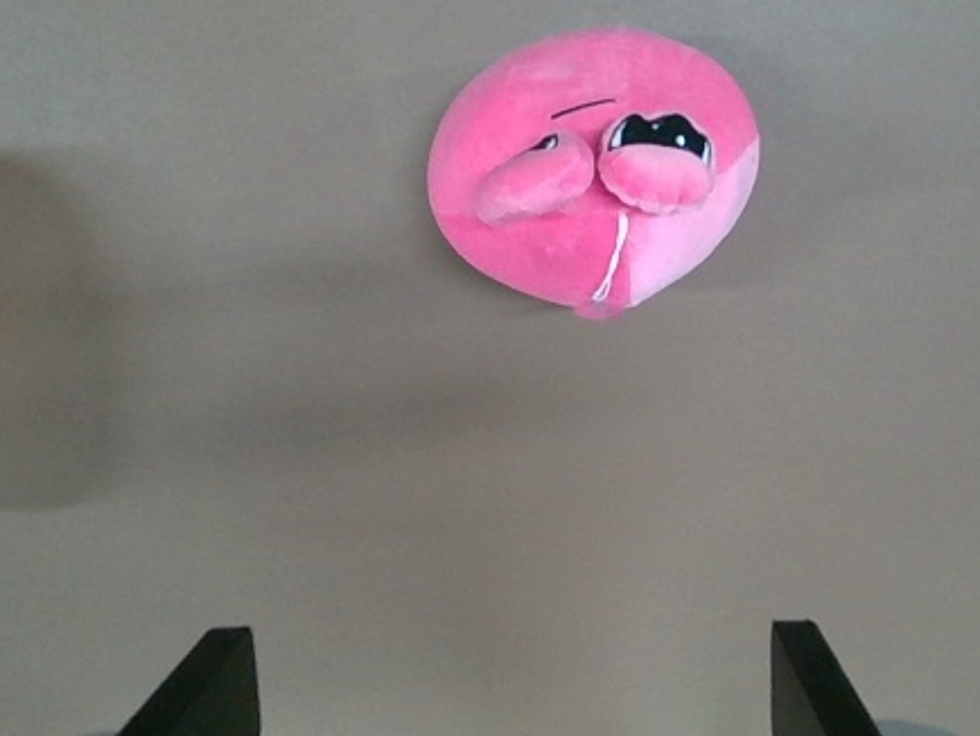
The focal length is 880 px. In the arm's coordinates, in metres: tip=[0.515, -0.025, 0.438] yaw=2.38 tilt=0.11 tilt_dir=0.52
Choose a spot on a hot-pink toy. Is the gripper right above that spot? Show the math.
Hot-pink toy: pixel (595, 161)
Spot straight below the gripper: (565, 296)
Gap right in the image ~ 0.017 m
Gap up in the image ~ 0.075 m
Image right, in the arm's axes = (cos(yaw), sin(yaw)) = (cos(2.38), sin(2.38)) = (-0.724, 0.690)
Image up, in the arm's axes = (-sin(yaw), cos(yaw)) = (-0.690, -0.724)
Move = gap right * image right + gap up * image up = 0.017 * (-0.724, 0.690) + 0.075 * (-0.690, -0.724) = (-0.064, -0.043) m
Target = tip + move = (0.515, -0.025) + (-0.064, -0.043) = (0.451, -0.068) m
Distance to move = sqrt((-0.064)**2 + (-0.043)**2) = 0.077 m
Lined up (within 0.02 m)? 0.077 >= 0.02, so no
